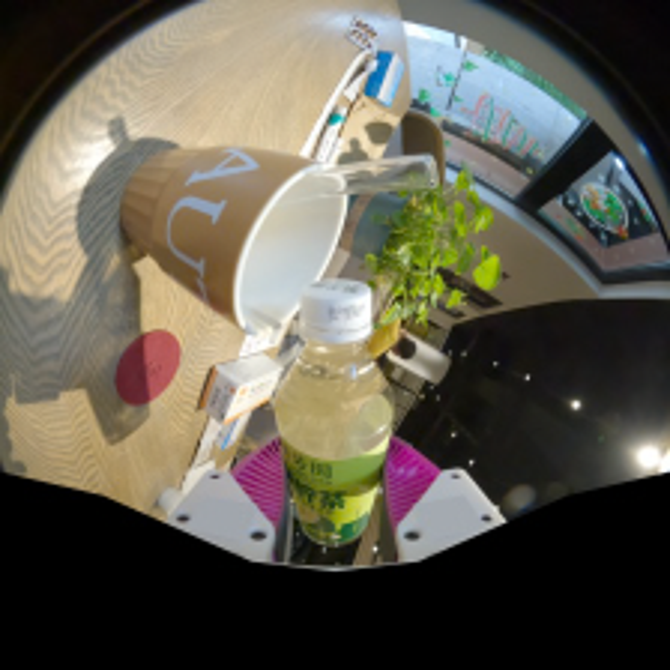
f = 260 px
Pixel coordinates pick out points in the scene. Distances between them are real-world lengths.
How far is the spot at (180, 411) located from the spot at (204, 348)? That's roughly 102 mm.
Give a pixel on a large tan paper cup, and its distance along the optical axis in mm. (246, 225), 77 mm
